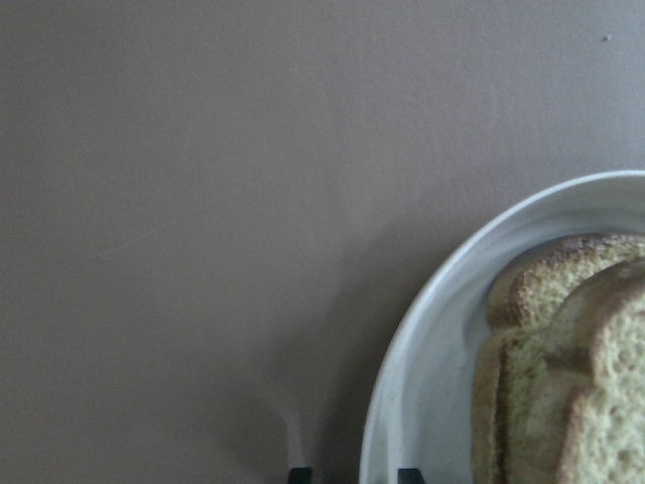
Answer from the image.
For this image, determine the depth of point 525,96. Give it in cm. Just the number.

18.3

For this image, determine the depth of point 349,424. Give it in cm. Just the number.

16.7

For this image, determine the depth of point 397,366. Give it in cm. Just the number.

16.3

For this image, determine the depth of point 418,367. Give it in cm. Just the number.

16.6

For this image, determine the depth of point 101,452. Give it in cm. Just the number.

15.2

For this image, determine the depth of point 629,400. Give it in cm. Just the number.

12.3

